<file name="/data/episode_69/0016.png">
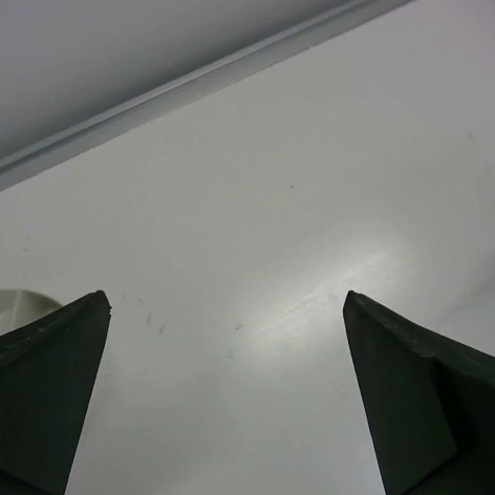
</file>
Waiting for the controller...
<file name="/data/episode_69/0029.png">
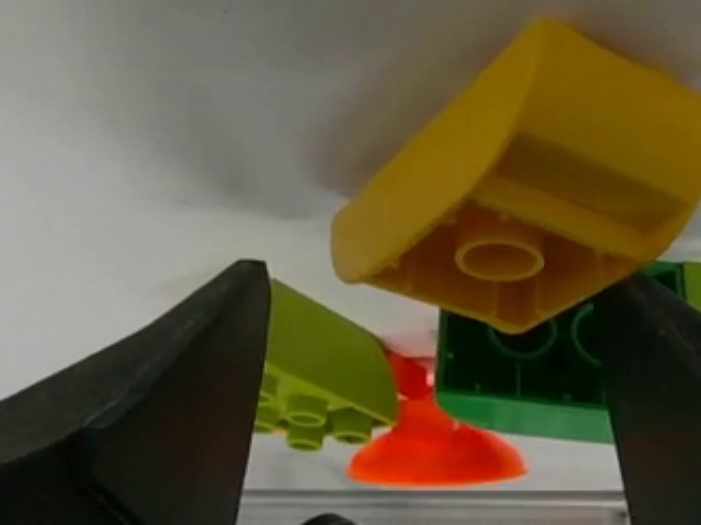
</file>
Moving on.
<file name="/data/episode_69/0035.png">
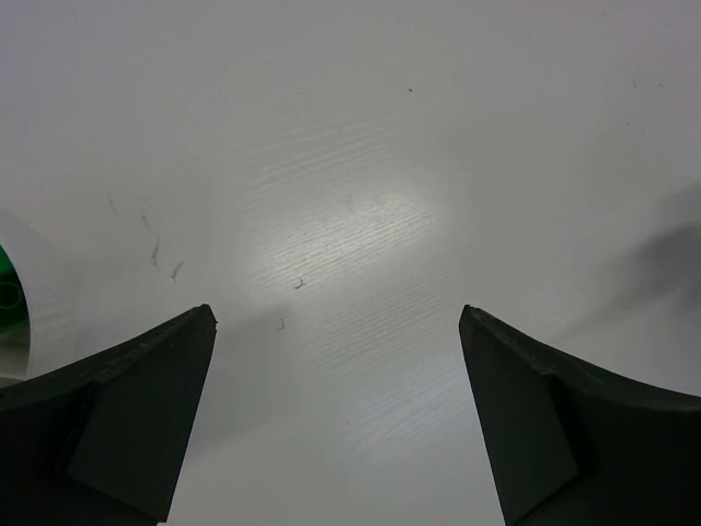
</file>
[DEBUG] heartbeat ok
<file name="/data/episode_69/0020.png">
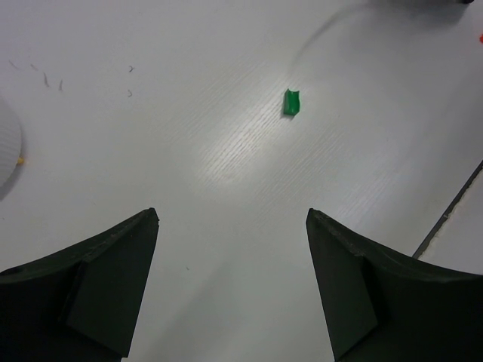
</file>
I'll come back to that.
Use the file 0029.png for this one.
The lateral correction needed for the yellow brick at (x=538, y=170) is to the right.
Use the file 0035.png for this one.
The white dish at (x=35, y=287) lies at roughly 0.252 m from the camera.
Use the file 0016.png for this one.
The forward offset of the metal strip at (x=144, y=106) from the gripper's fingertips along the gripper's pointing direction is 0.392 m.
